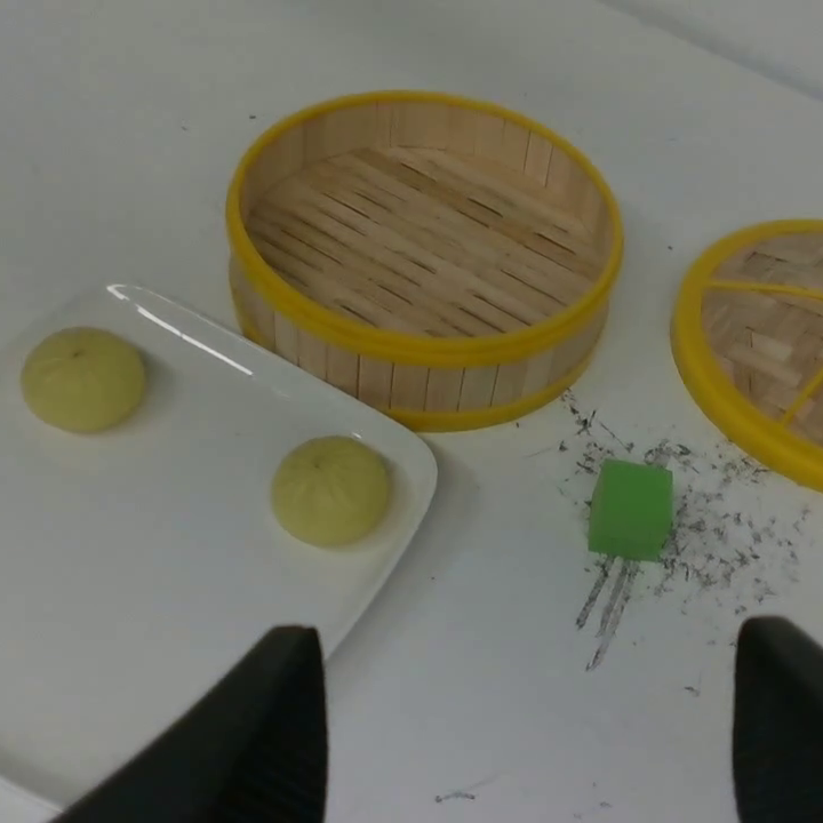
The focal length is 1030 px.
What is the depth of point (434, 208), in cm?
63.8
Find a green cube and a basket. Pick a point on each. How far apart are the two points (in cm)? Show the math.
Green cube: at (629, 529), depth ≈ 50.4 cm
Basket: at (425, 218), depth ≈ 63.1 cm
Gap in the image plane ≈ 20.7 cm
Depth gap = 63.1 − 50.4 = 12.7 cm
Straight-line distance = √(gap in the image plane² + depth gap²) = √(20.7² + 12.7²) = 24.3 cm
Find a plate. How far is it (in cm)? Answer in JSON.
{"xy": [39, 573], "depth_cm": 47.4}
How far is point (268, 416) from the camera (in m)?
0.544
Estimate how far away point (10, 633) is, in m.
0.454
